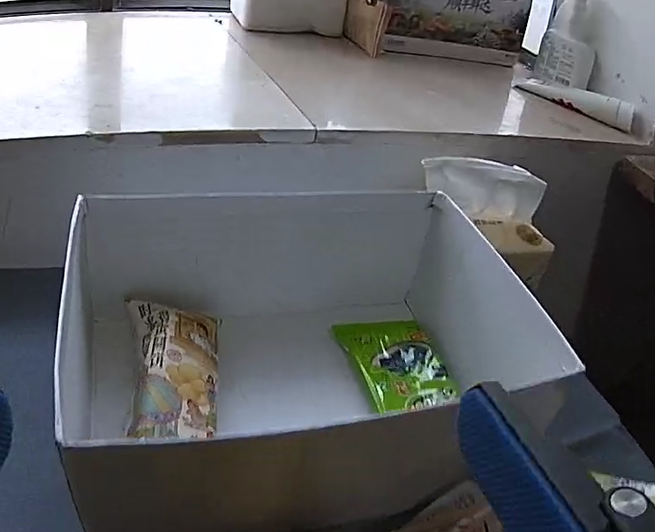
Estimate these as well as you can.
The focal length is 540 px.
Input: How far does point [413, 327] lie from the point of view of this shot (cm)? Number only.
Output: 46.0
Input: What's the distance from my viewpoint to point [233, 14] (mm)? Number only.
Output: 824
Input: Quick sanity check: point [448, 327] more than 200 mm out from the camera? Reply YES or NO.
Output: YES.
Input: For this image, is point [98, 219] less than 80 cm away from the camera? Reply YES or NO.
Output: YES.
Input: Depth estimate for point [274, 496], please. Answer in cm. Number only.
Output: 26.4
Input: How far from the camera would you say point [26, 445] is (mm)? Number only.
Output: 309
